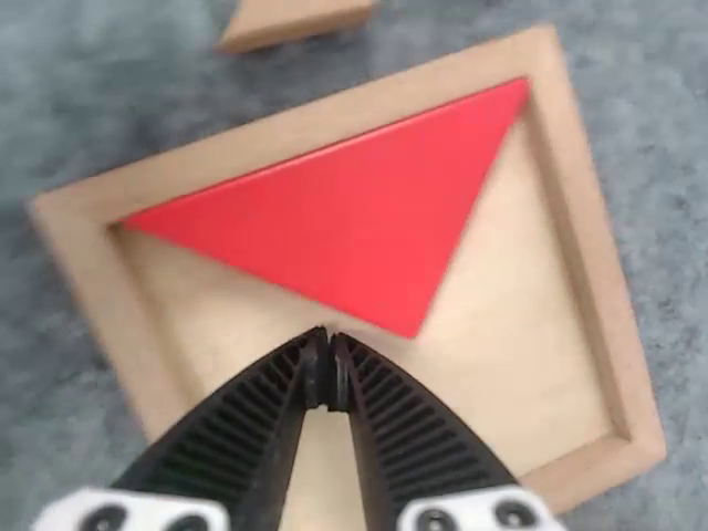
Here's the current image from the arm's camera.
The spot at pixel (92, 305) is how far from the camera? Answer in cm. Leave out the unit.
11.2
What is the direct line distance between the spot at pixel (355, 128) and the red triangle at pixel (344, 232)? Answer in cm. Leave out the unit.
2.5
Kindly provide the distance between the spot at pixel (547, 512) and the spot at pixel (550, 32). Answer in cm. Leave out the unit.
11.0
